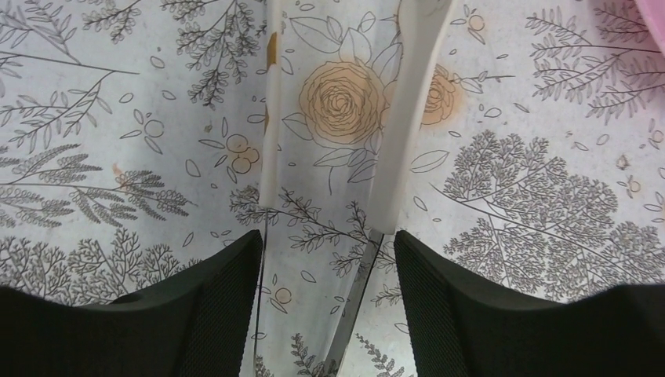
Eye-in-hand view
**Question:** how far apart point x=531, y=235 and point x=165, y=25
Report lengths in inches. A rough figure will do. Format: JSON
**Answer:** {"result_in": 8}

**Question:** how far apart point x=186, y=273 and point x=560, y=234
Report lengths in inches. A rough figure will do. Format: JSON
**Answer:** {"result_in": 7}

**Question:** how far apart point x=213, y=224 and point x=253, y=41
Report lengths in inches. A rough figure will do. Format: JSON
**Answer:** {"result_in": 3}

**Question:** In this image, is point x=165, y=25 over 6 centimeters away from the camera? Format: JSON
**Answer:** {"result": true}

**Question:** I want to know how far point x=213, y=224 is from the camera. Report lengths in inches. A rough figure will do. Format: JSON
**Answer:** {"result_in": 6}

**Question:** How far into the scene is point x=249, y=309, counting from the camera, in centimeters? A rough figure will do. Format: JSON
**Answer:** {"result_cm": 13}

